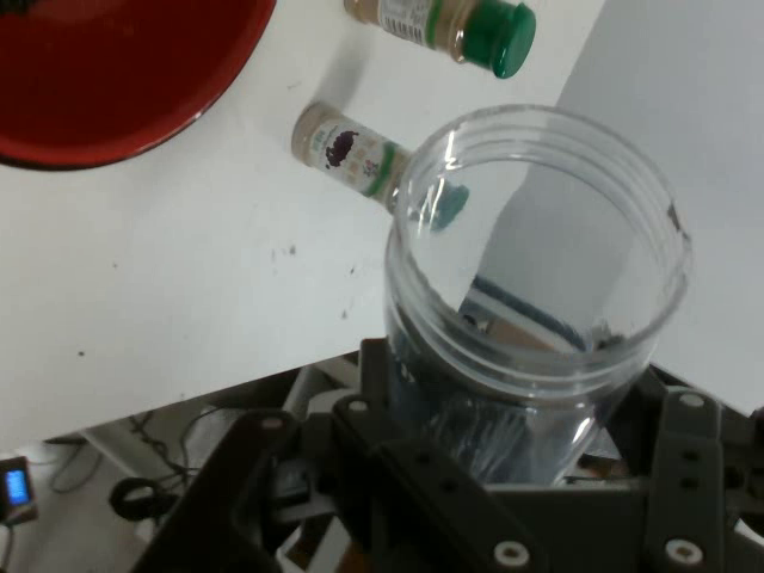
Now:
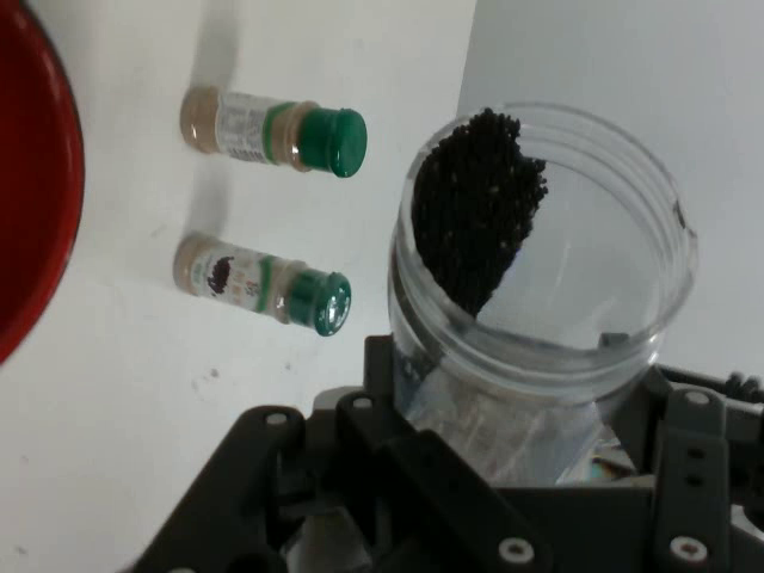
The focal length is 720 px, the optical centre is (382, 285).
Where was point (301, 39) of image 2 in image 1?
out of view
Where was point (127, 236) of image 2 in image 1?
[266, 80]
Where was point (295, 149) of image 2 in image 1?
[460, 34]
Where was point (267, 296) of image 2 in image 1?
[384, 180]
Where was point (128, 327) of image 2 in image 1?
[240, 173]
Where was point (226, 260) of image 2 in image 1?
[350, 135]
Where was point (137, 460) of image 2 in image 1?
[208, 309]
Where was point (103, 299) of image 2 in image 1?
[228, 135]
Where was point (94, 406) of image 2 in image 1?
[190, 241]
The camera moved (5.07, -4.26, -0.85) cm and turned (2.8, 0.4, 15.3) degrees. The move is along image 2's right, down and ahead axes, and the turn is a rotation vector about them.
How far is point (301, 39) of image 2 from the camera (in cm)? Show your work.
In image 1: out of view, so can't triangulate
Estimated depth ≈ 49.9 cm
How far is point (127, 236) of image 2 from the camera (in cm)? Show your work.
In image 1: (266, 80)
Lens distortion: small
With the camera's turn undone = (266, 80) rotated by (-2.8, -0.4, -15.3) degrees = (217, 155)
Parallax in x = 217 - 127 = 90 px
Pixels from centre = 217 - 382 = -165 px
Depth = (focal length × move right - pixels from centre × move ahead) / parallax = (720 × 5.07 - (-165) × (-0.85)) / 90 = (3650.4 - 140.25) / 90 = 3510.15 / 90 = 39.0 cm
